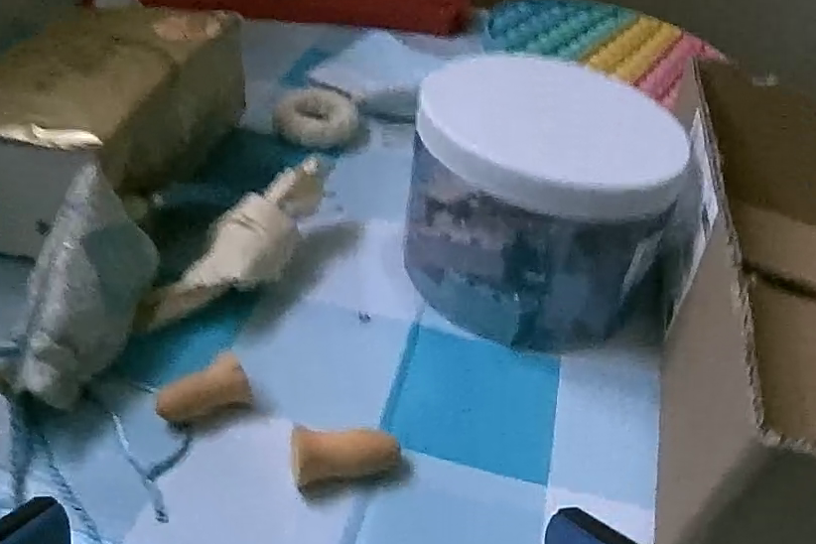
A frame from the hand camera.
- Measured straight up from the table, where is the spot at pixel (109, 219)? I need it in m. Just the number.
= 0.040
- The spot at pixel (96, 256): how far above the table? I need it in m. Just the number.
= 0.035
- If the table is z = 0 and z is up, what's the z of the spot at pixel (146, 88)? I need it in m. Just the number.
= 0.058
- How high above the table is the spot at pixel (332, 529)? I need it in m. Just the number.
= 0.000
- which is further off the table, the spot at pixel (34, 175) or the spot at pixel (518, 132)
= spot at pixel (518, 132)
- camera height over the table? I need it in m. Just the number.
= 0.174
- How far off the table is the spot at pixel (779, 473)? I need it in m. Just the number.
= 0.058
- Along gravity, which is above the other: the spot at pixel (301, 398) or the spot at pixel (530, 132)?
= spot at pixel (530, 132)
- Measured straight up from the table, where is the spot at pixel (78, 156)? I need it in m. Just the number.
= 0.051
